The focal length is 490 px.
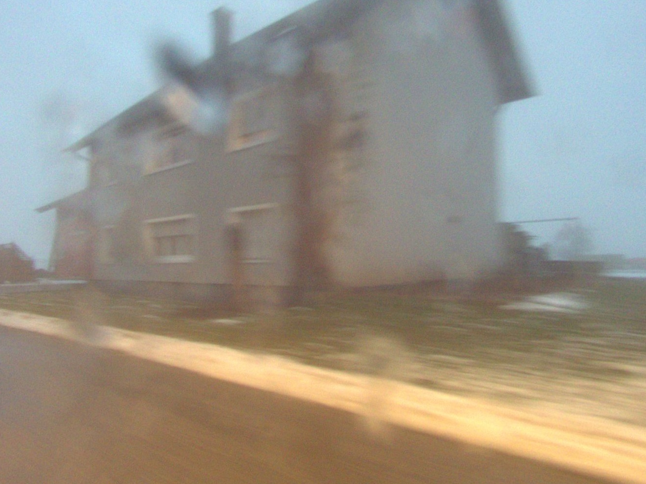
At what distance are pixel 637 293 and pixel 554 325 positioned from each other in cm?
555

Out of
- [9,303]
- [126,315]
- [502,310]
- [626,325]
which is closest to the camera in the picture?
[626,325]

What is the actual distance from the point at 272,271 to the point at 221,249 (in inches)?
80.9

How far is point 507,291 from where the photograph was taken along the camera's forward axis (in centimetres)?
843

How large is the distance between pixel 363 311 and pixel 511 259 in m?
13.0

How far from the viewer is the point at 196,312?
30.6 ft

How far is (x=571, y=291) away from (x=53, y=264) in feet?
109

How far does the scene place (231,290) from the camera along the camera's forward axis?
1213cm

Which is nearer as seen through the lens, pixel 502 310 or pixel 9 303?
pixel 502 310

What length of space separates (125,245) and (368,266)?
349 inches

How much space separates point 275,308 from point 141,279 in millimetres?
7583

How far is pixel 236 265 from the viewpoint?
12019 millimetres

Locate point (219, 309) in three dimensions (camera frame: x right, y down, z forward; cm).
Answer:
(-213, 136, 991)

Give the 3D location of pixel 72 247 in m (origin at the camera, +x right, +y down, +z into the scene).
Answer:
(-15.92, 0.33, 30.16)

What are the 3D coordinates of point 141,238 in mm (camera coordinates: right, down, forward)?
(-5773, -106, 15212)

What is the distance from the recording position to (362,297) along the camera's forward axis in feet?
30.3

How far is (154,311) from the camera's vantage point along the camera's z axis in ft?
33.0

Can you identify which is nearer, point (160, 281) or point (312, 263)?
point (312, 263)

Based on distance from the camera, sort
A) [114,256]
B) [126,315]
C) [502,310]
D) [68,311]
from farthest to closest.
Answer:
[114,256], [68,311], [126,315], [502,310]

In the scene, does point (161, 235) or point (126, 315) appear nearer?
point (126, 315)

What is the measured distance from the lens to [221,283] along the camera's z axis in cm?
1244

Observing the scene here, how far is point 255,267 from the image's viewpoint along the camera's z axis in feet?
37.6

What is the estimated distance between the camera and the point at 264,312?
9.32 m
